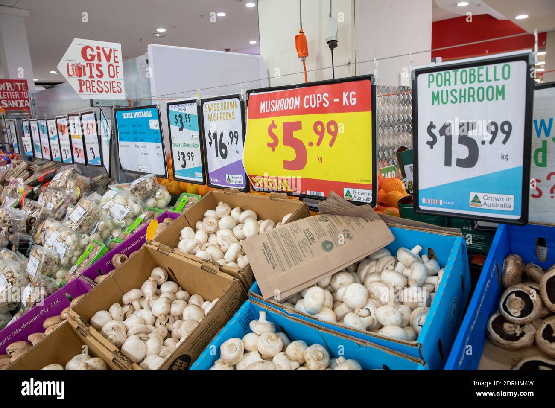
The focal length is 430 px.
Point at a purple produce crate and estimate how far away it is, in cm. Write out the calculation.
Position in the image: (123, 249)
Endpoints: (86, 276), (179, 213)
Apparent size = sqrt((179 - 86)^2 + (276 - 213)^2) = 112 px
Real size: about 30.7 cm
Depth = focal length * real size / apparent size = 430 * 30.7 / 112 = 117.9 cm
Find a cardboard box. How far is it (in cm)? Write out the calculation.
Position in the image: (311, 338)
Endpoints: (222, 330), (422, 361)
Apparent size = sqrt((422 - 222)^2 + (361 - 330)^2) = 202 px
Real size: about 32.8 cm
Depth = focal length * real size / apparent size = 430 * 32.8 / 202 = 69.8 cm
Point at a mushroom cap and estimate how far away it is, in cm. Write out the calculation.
Position in the image: (509, 333)
Endpoints: (486, 325), (533, 341)
Apparent size = sqrt((533 - 486)^2 + (341 - 325)^2) = 50 px
Real size: about 7.8 cm
Depth = focal length * real size / apparent size = 430 * 7.8 / 50 = 67.1 cm
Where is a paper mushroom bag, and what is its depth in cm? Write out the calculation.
Position in the image: (314, 246)
Endpoints: (253, 273), (380, 220)
Apparent size = sqrt((380 - 253)^2 + (273 - 220)^2) = 138 px
Real size: about 26.3 cm
Depth = focal length * real size / apparent size = 430 * 26.3 / 138 = 81.9 cm
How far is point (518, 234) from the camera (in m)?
0.791
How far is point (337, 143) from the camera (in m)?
0.906
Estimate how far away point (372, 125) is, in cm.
84.2
